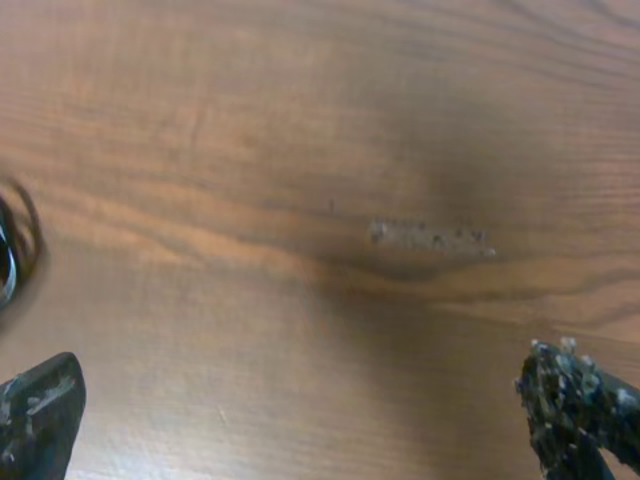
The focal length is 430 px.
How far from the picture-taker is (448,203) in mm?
294

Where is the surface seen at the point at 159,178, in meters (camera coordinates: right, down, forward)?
(-0.106, -0.041, 0.279)

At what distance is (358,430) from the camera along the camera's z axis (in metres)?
0.241

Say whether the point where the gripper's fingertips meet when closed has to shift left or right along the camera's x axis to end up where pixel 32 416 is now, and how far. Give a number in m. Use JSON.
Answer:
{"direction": "left", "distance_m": 0.044}

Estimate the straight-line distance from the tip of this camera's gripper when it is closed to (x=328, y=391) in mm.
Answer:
160

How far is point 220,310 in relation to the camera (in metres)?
0.255

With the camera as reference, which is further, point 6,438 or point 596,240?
point 596,240

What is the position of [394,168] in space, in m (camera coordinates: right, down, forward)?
(0.050, -0.049, 0.299)

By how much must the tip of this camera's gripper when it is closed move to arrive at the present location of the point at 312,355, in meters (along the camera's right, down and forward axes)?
(0.001, 0.033, 0.157)

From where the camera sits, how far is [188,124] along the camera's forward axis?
0.295m

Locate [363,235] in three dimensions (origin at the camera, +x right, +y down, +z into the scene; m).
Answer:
(0.027, -0.003, 0.280)

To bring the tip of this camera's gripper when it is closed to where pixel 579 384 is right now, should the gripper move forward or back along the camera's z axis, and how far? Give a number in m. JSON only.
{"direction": "back", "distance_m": 0.017}

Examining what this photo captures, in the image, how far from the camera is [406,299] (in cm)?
26.9

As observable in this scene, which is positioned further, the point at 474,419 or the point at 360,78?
the point at 360,78

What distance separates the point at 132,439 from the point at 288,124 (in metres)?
0.218

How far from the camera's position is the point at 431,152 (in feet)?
1.004

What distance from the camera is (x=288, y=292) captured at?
0.862 ft

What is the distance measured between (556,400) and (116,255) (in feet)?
0.808

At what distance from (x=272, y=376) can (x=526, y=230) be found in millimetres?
189

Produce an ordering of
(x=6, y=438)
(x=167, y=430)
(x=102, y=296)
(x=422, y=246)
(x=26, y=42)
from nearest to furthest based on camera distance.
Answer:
(x=6, y=438) < (x=167, y=430) < (x=102, y=296) < (x=422, y=246) < (x=26, y=42)

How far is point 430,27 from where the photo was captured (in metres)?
0.344

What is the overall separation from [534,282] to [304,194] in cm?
15.6

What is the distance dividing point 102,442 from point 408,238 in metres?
0.214

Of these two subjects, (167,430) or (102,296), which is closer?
(167,430)

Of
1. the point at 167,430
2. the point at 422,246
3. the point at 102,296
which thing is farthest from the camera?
the point at 422,246

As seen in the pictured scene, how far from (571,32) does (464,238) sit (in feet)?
0.686

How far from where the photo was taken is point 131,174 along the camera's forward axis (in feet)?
0.914
